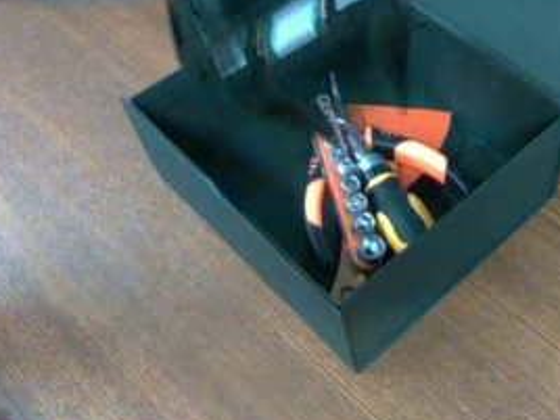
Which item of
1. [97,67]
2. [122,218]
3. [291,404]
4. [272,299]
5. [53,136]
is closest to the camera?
[291,404]

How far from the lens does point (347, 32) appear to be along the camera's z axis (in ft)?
0.955

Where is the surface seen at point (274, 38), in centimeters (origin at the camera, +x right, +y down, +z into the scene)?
(-0.1, -7.0, 28.5)

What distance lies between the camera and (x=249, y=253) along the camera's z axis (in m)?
0.426

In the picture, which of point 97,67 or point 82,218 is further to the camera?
point 97,67

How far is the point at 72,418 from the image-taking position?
41.0cm

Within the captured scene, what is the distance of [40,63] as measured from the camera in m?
0.588

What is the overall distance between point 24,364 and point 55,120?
195 mm

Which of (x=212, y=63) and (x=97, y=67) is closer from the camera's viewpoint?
(x=212, y=63)

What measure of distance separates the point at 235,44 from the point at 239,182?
0.192 m

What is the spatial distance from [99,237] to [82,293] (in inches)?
1.64

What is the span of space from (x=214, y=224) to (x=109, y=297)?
0.255 feet

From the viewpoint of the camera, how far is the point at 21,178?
0.520 meters

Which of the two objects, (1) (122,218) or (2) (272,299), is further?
(1) (122,218)

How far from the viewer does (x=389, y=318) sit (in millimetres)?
368

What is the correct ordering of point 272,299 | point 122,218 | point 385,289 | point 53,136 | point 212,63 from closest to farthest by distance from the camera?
point 212,63 < point 385,289 < point 272,299 < point 122,218 < point 53,136

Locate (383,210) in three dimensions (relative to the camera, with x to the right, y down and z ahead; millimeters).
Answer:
(63, 0, 402)

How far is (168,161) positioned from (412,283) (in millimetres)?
176

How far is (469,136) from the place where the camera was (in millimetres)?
467

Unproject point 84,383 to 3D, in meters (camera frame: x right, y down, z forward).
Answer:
(-0.109, 0.101, 0.420)

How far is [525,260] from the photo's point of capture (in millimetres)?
411

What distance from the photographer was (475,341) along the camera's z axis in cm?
38.7

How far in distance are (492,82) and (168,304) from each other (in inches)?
9.63
